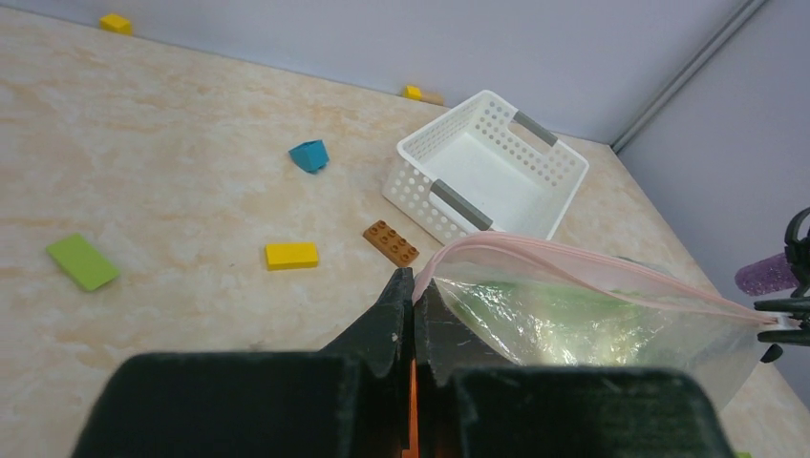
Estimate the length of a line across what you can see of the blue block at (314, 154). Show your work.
Physical span ≈ 3.9 cm
Edge pixels: (296, 163), (325, 149)
Span in the image = sqrt((325 - 296)^2 + (163 - 149)^2) = 32 px
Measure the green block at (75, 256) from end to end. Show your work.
Physical span ≈ 5.3 cm
Edge pixels: (59, 241), (105, 283)
Span in the image = sqrt((105 - 59)^2 + (283 - 241)^2) = 62 px
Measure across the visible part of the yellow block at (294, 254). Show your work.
Physical span ≈ 4.9 cm
Edge pixels: (267, 257), (316, 253)
Span in the image = sqrt((316 - 267)^2 + (257 - 253)^2) = 49 px
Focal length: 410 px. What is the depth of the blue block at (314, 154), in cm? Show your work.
Depth = focal length * physical span / span in the image = 410 * 3.9 / 32 = 50.0 cm
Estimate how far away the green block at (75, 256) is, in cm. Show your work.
Depth = focal length * physical span / span in the image = 410 * 5.3 / 62 = 35.0 cm
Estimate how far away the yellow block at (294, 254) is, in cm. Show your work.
Depth = focal length * physical span / span in the image = 410 * 4.9 / 49 = 41.0 cm
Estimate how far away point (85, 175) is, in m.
0.397
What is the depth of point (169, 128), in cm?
47.5
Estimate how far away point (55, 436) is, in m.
0.272
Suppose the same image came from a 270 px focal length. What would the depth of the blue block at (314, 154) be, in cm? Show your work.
Depth = focal length * physical span / span in the image = 270 * 3.9 / 32 = 32.9 cm
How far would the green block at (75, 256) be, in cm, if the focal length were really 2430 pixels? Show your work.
Depth = focal length * physical span / span in the image = 2430 * 5.3 / 62 = 207.7 cm
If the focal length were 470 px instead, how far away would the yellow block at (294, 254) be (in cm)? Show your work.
Depth = focal length * physical span / span in the image = 470 * 4.9 / 49 = 47.0 cm
